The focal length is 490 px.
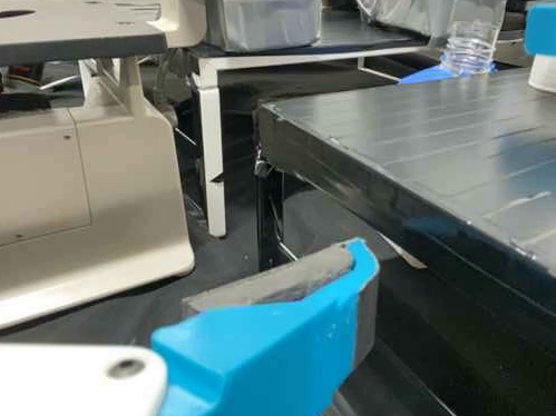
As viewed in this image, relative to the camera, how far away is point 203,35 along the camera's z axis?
0.359 metres

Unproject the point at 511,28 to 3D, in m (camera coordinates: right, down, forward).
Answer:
(0.245, -0.189, 0.496)

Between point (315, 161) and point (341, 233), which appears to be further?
point (341, 233)

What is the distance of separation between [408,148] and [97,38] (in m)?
0.179

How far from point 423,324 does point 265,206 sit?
0.143 metres

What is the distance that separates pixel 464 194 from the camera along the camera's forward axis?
16.2cm

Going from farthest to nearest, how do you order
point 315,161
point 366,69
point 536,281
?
point 366,69
point 315,161
point 536,281

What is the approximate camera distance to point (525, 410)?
27.3 centimetres

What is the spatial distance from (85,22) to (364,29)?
279mm

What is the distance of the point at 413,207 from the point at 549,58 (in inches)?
6.99

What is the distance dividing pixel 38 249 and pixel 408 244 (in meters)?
0.262

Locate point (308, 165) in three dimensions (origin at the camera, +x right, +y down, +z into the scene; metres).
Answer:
(0.014, -0.020, 0.223)

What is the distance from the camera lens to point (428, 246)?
164 millimetres

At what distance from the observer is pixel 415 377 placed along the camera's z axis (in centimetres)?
19.9

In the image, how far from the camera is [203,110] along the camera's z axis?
1.226 ft

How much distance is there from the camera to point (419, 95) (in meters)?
0.274

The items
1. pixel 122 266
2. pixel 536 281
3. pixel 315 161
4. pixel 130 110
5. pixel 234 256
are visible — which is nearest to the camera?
pixel 536 281

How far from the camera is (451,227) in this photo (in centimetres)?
15.2

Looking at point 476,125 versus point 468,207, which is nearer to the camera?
point 468,207

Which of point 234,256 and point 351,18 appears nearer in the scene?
point 234,256

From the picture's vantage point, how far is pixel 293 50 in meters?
0.382

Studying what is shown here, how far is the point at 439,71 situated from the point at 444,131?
152 mm

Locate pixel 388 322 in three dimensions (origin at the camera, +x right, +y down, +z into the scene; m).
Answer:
(0.076, 0.079, 0.335)
